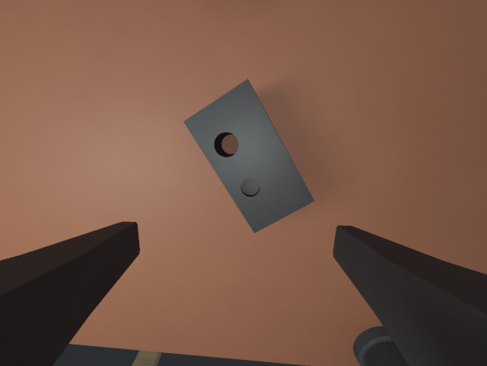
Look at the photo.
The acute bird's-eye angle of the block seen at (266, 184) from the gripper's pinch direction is 57°.
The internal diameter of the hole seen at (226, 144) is 2.7 centimetres.
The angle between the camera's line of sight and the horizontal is 78°.
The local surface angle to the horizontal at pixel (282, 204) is 0°.
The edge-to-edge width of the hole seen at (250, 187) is 2.2 centimetres.
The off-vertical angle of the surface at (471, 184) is 90°.
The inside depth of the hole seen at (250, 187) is 0.8 centimetres.
